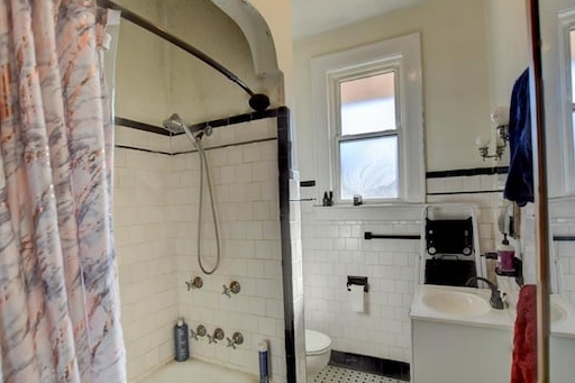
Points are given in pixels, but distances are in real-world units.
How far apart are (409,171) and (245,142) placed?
141cm

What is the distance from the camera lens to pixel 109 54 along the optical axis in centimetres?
88

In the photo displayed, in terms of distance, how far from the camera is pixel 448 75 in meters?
2.44

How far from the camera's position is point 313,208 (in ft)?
9.17

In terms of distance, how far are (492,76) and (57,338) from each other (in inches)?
103

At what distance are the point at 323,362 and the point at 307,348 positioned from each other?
0.14 meters

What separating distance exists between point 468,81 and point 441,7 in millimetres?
595

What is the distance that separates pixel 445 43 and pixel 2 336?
2876mm

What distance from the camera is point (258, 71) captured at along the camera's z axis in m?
1.64

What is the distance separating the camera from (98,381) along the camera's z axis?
2.20ft

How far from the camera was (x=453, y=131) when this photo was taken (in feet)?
7.88

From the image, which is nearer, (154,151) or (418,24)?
(154,151)

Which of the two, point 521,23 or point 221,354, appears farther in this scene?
point 221,354

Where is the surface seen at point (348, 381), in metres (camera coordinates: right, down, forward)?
(0.47, 1.49, 2.42)

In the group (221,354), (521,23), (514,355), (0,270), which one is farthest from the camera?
(221,354)

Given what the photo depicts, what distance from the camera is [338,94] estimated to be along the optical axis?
2814mm

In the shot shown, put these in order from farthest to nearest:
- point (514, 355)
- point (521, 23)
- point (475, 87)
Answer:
1. point (475, 87)
2. point (521, 23)
3. point (514, 355)

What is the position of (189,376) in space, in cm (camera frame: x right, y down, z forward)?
(-57, 107, 172)

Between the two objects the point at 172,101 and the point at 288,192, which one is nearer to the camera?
the point at 288,192

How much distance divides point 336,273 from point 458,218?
101 centimetres

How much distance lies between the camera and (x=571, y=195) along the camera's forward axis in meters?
0.76

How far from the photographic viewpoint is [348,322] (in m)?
2.62

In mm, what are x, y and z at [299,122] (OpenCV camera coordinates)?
(95, -610, 2888)
